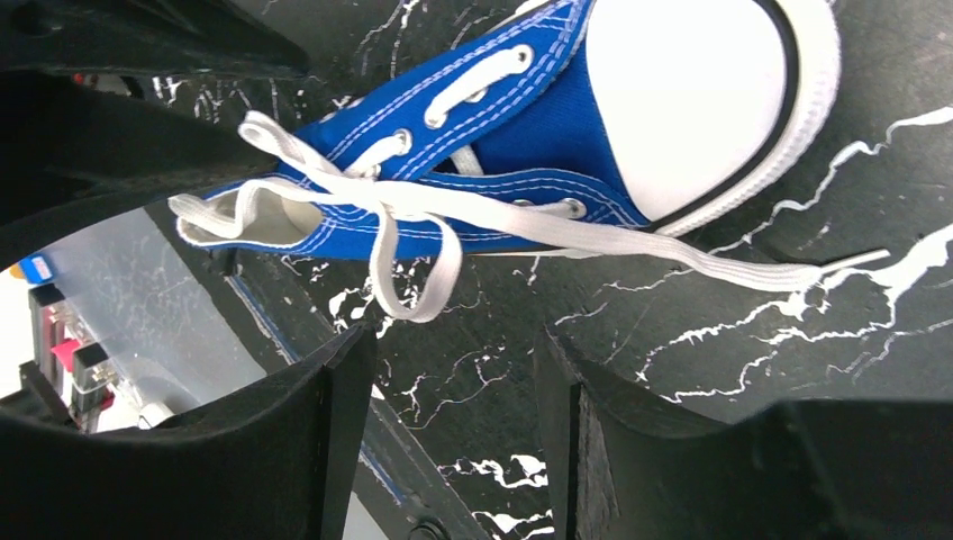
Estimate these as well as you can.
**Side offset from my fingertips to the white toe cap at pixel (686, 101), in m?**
right: 0.06 m

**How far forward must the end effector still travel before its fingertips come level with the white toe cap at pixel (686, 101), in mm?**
35 mm

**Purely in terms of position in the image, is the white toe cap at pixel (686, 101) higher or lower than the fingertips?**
higher

